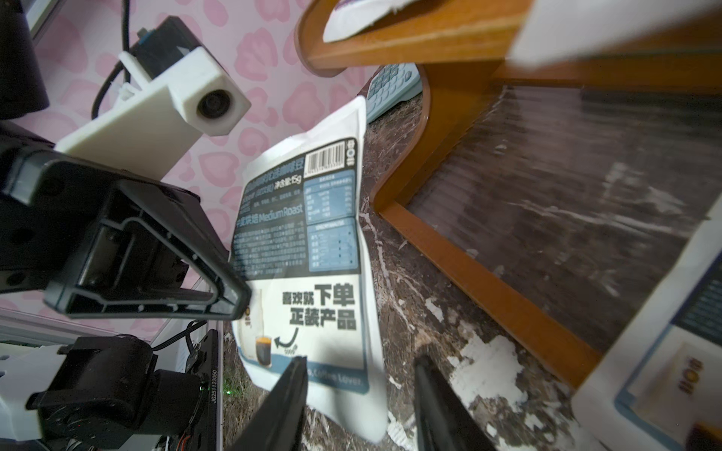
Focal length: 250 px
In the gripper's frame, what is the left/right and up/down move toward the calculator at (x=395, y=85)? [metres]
0.051 m right and 0.095 m up, then it's aligned.

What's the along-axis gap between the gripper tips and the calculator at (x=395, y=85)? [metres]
Roughly 0.363 m ahead of the tips.

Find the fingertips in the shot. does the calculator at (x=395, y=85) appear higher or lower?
The calculator at (x=395, y=85) is higher in the shot.

